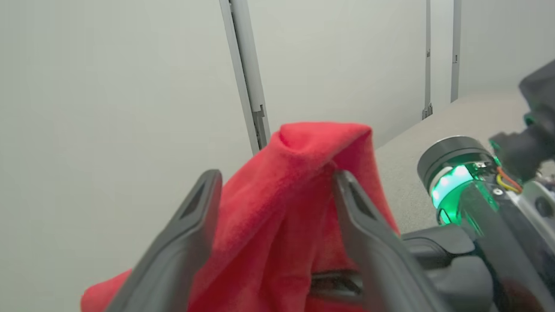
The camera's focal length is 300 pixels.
### depth of the spot at (199, 101)
In cm, please. Leave out the unit.
67.5

### Which is further off, the spot at (484, 97) or the spot at (272, 287)?
spot at (484, 97)

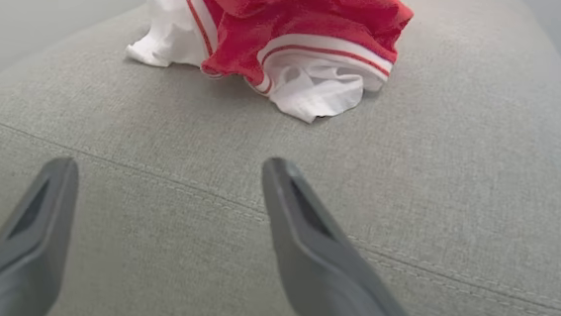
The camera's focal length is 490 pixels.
### depth of the spot at (122, 77)
In cm, please. Leave out the unit.
38.4

### Which is further off, the spot at (22, 106) or the spot at (434, 35)?
spot at (434, 35)

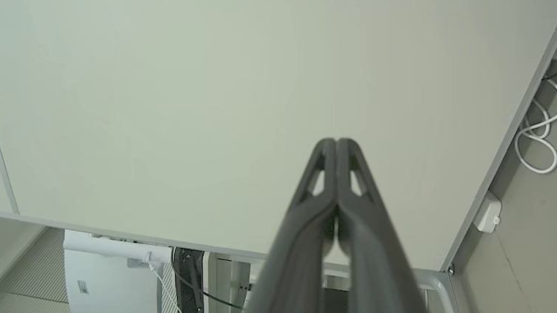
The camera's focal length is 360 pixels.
### depth of the spot at (441, 296)
In cm, please. Leave out the unit.
94.2

### Which is further off, the spot at (391, 126) or the spot at (16, 176)?
spot at (16, 176)

